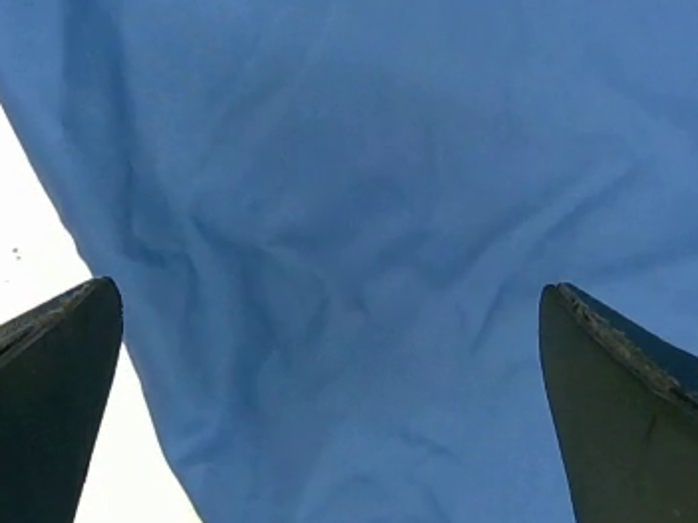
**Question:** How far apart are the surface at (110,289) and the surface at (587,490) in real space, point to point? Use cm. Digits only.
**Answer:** 8.9

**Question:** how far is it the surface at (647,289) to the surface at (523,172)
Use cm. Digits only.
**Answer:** 7.4

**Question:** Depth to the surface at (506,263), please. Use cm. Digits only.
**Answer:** 30.7

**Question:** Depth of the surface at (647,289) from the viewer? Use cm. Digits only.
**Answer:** 31.9

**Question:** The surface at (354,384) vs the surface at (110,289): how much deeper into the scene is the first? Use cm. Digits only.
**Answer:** 16.7

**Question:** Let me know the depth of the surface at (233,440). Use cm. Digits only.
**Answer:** 31.1

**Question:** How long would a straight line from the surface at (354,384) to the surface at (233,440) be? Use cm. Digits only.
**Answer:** 5.2

